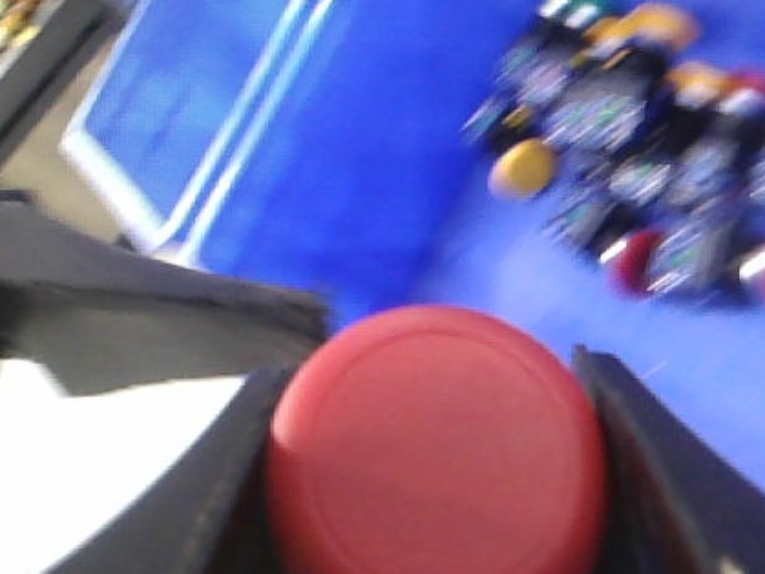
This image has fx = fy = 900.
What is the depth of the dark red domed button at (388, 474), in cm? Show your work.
Actual size ≈ 3.5 cm
Endpoints: (267, 474), (605, 474)
Size in pixels = 605 - 267 = 338 px
Depth = focal length × actual size / size in pixels = 900 × 3.5 / 338 = 9.3 cm
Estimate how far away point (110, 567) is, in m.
0.072
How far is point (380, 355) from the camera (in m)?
0.099
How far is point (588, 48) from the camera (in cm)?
56.7
